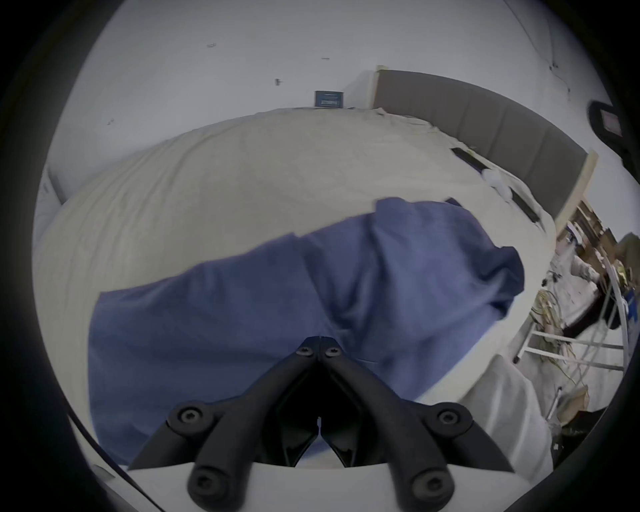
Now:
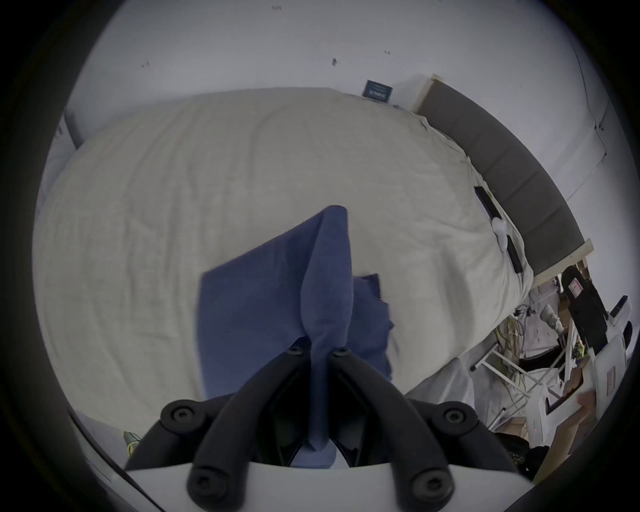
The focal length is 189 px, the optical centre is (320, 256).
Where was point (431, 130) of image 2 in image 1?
[389, 115]
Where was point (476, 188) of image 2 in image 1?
[453, 149]
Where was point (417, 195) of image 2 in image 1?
[373, 158]
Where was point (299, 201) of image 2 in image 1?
[208, 191]
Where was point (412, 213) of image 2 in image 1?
[366, 173]
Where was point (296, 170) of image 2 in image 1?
[216, 167]
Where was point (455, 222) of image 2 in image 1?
[434, 177]
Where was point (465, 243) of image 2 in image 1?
[457, 195]
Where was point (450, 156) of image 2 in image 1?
[414, 130]
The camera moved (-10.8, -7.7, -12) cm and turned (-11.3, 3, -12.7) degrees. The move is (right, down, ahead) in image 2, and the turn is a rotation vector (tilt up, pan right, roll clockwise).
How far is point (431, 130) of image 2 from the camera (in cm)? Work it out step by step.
In image 1: (389, 115)
Lens distortion: too large to triangulate
Estimated depth ≈ 69.4 cm
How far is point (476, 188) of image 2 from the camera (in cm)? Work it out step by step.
In image 1: (453, 149)
Lens distortion: too large to triangulate
Estimated depth ≈ 54.2 cm
